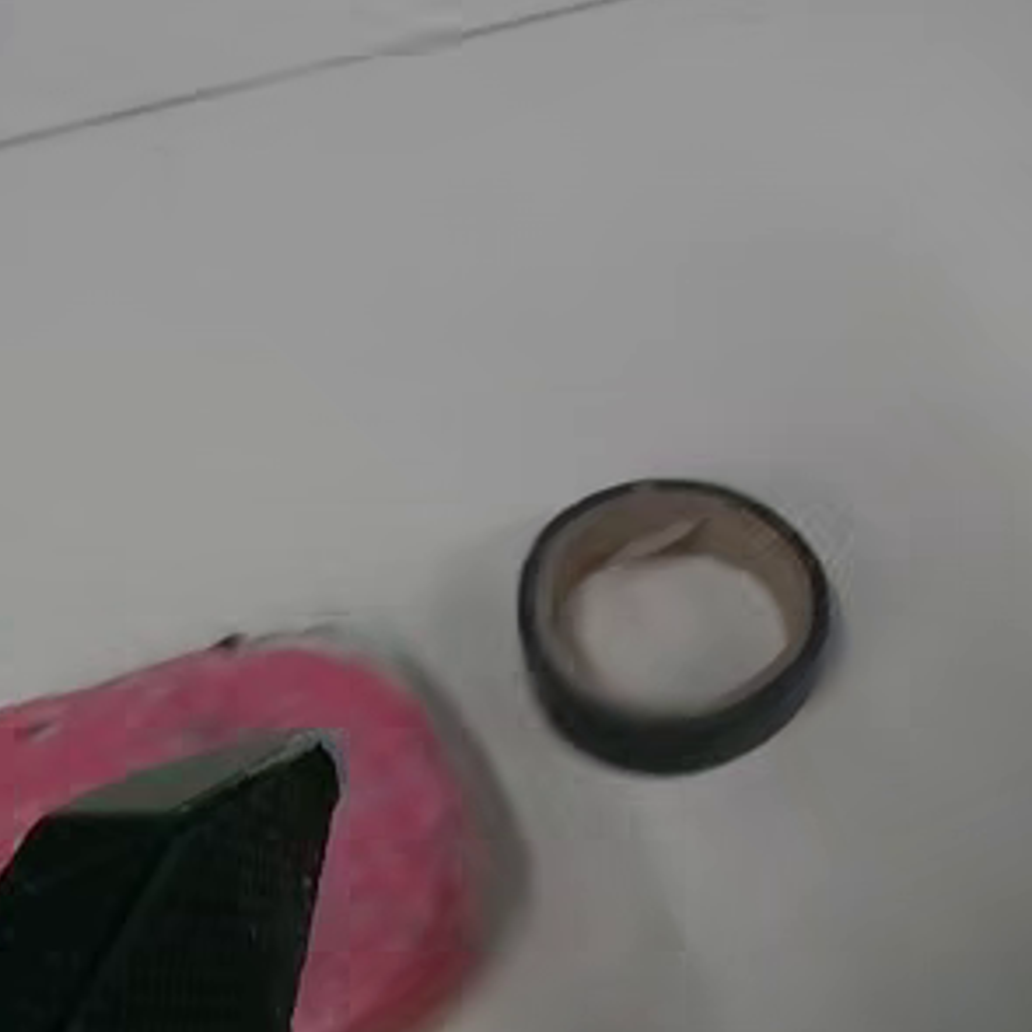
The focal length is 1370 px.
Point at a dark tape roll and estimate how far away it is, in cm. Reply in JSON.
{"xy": [652, 516], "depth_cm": 20.2}
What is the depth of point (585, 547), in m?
0.199
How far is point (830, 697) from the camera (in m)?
0.193
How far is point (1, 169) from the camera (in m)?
0.252
